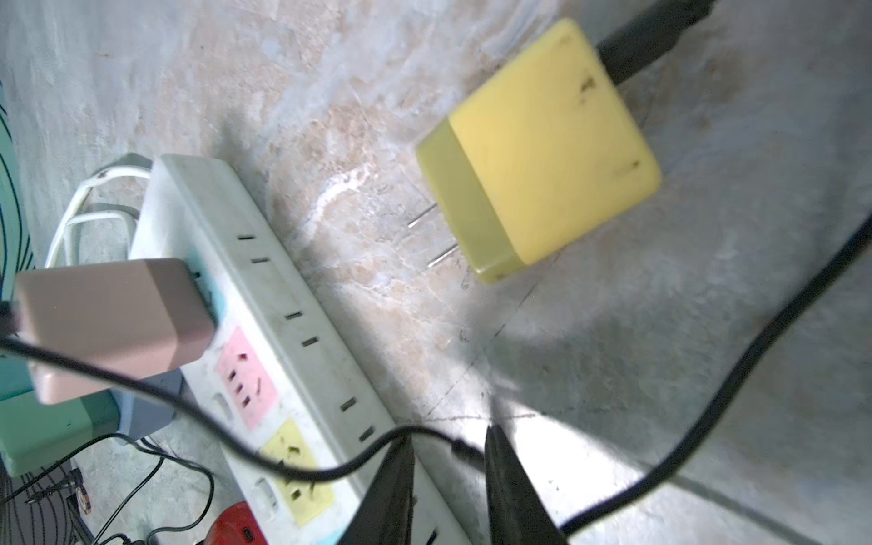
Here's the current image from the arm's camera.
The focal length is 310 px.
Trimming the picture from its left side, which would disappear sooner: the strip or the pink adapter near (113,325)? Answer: The pink adapter
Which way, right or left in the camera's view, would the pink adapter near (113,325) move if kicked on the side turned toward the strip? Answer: Left
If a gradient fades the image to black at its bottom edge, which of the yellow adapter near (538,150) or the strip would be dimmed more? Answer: The strip
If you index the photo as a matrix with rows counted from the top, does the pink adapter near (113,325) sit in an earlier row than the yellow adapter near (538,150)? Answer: No
